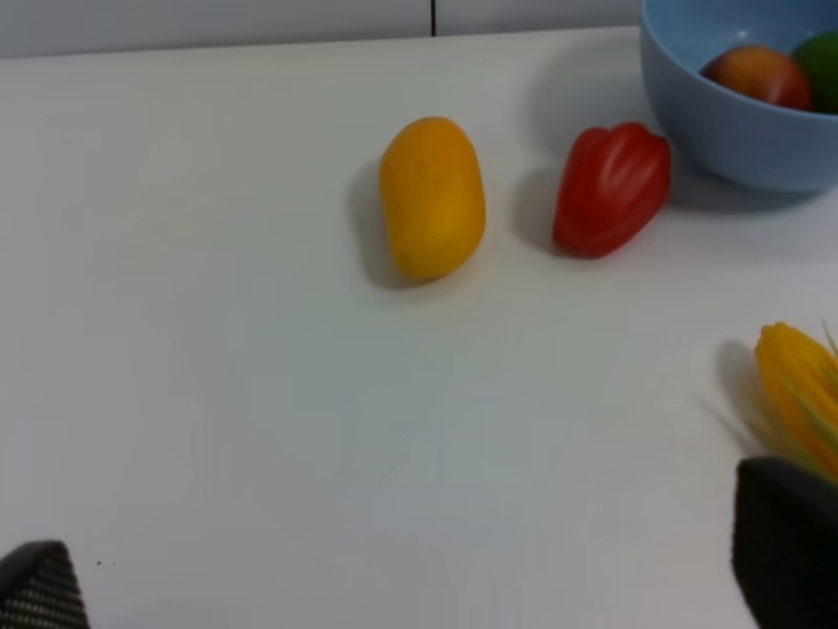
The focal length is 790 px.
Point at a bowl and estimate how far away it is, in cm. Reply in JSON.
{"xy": [732, 119], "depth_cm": 40.7}
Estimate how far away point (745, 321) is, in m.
0.41
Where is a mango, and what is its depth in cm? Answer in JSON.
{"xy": [430, 198], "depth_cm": 39.5}
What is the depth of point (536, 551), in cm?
33.0
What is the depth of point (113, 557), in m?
0.33
